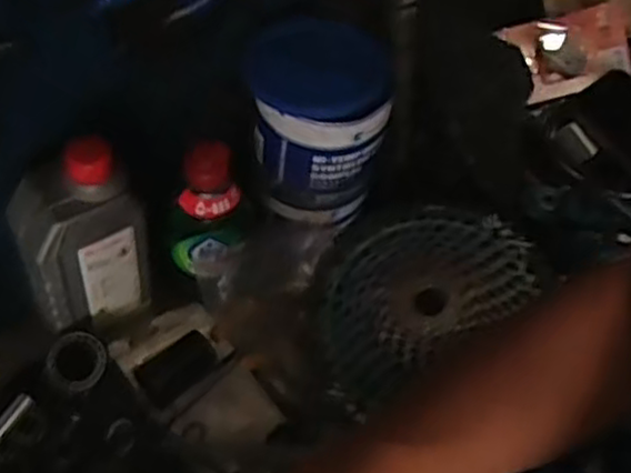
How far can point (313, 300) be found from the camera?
0.618m

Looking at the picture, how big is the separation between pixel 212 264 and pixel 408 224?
16.2 cm

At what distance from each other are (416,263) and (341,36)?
0.182 metres

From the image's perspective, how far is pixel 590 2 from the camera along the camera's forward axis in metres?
0.743

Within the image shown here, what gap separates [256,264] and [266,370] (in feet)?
0.270

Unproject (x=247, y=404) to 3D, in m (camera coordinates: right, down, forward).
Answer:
(-0.052, 0.128, 0.593)

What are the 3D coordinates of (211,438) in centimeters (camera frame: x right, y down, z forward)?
(-7.7, 15.0, 57.7)

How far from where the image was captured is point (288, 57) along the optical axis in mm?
545

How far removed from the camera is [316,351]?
0.609 m

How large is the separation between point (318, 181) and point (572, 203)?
231 millimetres

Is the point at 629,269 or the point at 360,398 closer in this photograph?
the point at 629,269

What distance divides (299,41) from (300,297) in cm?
20.0

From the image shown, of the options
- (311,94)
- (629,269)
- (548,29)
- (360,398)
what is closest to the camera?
(629,269)

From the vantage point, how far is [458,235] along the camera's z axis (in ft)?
2.040

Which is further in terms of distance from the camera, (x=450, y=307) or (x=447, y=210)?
(x=447, y=210)

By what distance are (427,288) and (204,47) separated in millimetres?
236

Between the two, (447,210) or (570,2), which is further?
(570,2)

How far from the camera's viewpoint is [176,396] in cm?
58.3

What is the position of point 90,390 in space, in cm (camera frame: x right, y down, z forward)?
(-16.5, 11.3, 56.8)

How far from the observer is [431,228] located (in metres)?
0.630

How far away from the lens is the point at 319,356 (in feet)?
1.991

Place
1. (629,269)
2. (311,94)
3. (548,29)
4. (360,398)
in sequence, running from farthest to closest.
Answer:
(548,29) → (360,398) → (311,94) → (629,269)

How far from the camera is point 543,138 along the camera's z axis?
697mm
